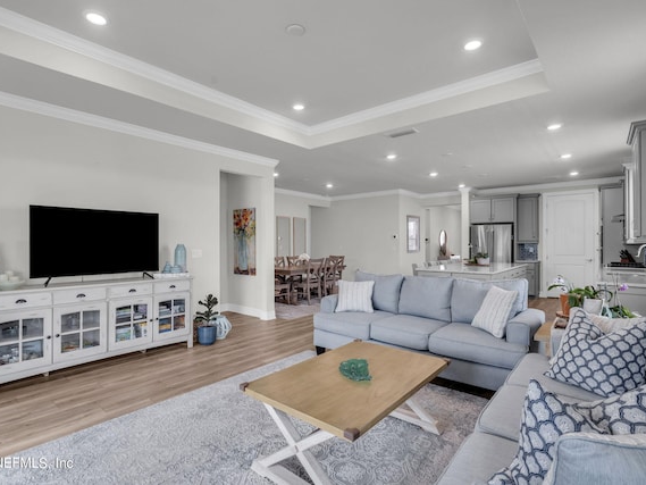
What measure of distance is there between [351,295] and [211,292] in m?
2.09

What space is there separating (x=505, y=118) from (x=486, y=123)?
0.20 m

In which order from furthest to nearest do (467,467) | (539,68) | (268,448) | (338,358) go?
(539,68), (338,358), (268,448), (467,467)

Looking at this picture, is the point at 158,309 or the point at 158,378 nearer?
the point at 158,378

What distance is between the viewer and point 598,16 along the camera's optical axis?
211 centimetres

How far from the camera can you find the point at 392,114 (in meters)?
4.19

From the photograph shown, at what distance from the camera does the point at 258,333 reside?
16.4ft

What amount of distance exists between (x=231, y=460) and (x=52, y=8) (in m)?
3.24

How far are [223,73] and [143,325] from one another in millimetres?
2800

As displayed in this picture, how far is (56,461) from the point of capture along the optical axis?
2.06 meters

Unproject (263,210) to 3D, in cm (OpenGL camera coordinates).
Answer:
(-98, 53, -585)

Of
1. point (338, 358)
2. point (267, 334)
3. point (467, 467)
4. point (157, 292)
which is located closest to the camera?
point (467, 467)

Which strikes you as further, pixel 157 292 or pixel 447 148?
pixel 447 148

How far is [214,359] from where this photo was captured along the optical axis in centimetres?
391

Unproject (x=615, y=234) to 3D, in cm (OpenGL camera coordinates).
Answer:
(579, 16, -725)

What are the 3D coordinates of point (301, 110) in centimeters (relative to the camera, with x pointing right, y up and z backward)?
(-27, 160, -431)

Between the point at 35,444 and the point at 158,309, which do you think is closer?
the point at 35,444

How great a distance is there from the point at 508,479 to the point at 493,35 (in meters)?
3.02

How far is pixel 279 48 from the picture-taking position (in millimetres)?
2952

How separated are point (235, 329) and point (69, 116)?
333 cm

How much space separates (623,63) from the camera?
107 inches

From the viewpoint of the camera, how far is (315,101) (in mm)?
4050

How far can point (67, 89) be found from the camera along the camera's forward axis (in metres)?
3.05
